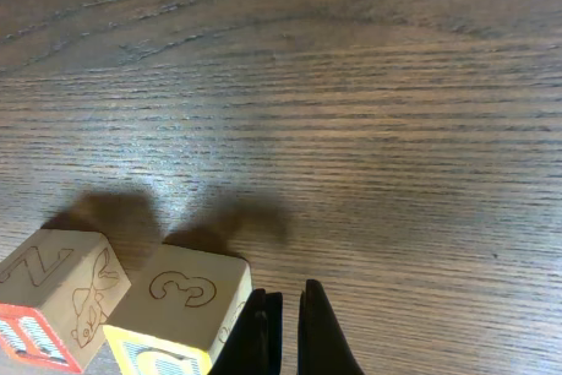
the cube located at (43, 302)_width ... 0.04m.
